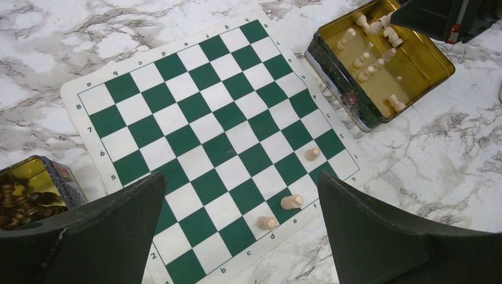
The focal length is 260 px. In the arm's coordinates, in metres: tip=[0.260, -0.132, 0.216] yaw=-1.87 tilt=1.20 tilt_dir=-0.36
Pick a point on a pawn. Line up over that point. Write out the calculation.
Pawn: at (267, 222)
Going straight down, the gripper lands at: (224, 207)
Gap right in the image: about 0.048 m
Gap up in the image: about -0.020 m
Image right, in the arm's axes = (cos(yaw), sin(yaw)) = (cos(-1.87), sin(-1.87)) = (-0.295, -0.956)
Image up, in the arm's axes = (-sin(yaw), cos(yaw)) = (0.956, -0.295)
Move = gap right * image right + gap up * image up = 0.048 * (-0.295, -0.956) + (-0.020) * (0.956, -0.295) = (-0.033, -0.040) m
New position = tip + move = (0.260, -0.132) + (-0.033, -0.040) = (0.227, -0.172) m
Distance to move = sqrt((-0.033)^2 + (-0.040)^2) = 0.052 m
Lined up before moving (within 0.02 m)? 0.052 >= 0.02, so no
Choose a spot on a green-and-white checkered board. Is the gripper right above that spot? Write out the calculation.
Green-and-white checkered board: at (208, 112)
Going straight down, the gripper lands at: (224, 207)
Gap right in the image: about -0.027 m
Gap up in the image: about 0.133 m
Image right, in the arm's axes = (cos(yaw), sin(yaw)) = (cos(-1.87), sin(-1.87)) = (-0.295, -0.956)
Image up, in the arm's axes = (-sin(yaw), cos(yaw)) = (0.956, -0.295)
Move = gap right * image right + gap up * image up = -0.027 * (-0.295, -0.956) + 0.133 * (0.956, -0.295) = (0.135, -0.013) m
New position = tip + move = (0.260, -0.132) + (0.135, -0.013) = (0.395, -0.145) m
Distance to move = sqrt(0.135^2 + (-0.013)^2) = 0.136 m
Lined up (within 0.02 m)? 0.136 >= 0.02, so no
